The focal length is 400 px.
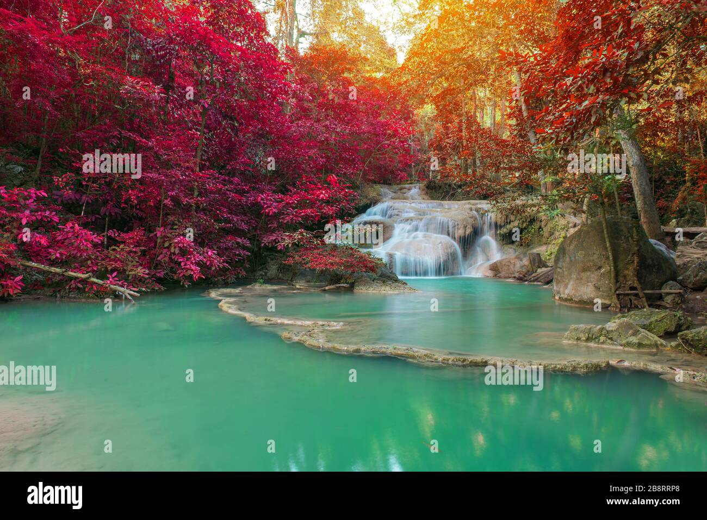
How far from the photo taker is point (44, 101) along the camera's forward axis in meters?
6.70

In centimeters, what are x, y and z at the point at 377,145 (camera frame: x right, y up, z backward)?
(97, 472, -1625)

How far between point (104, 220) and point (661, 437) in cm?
992

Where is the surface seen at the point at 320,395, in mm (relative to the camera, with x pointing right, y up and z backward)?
(-247, -1022, -2973)

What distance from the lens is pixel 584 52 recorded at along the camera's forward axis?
14.0 feet

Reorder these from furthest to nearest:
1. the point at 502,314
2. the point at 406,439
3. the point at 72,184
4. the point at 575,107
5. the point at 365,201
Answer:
the point at 365,201, the point at 72,184, the point at 502,314, the point at 575,107, the point at 406,439

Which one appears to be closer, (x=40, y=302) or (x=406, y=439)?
(x=406, y=439)

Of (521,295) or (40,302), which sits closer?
(40,302)

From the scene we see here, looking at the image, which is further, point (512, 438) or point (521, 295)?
point (521, 295)

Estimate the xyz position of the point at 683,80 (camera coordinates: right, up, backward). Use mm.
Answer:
(3163, 1726, -3791)

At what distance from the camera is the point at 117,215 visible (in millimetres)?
8641

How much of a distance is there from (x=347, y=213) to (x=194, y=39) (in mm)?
9351

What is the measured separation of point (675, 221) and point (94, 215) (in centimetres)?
1601

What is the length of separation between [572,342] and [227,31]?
8980mm

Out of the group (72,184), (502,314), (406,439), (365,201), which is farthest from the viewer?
(365,201)

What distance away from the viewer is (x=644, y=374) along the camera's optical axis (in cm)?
338

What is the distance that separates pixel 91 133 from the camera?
7.50 m

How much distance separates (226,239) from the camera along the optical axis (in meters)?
8.95

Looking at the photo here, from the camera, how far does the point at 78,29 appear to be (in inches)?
292

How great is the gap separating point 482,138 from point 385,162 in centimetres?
921

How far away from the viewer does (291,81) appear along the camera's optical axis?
11.2 m

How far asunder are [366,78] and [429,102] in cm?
520

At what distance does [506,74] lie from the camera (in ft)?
47.4
